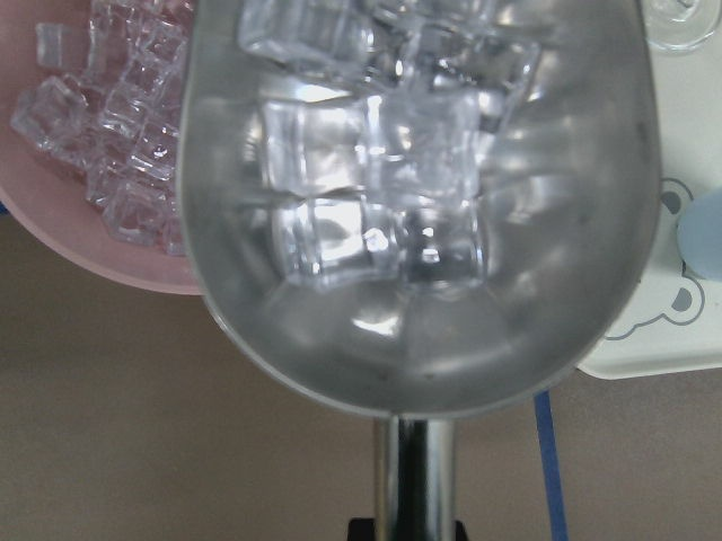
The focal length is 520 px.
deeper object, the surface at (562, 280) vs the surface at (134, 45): the surface at (134, 45)
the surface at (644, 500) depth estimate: 0.323 metres
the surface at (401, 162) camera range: 0.129 metres
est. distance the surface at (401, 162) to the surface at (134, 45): 0.194 metres
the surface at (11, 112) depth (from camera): 0.247 metres
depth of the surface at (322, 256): 0.125 metres
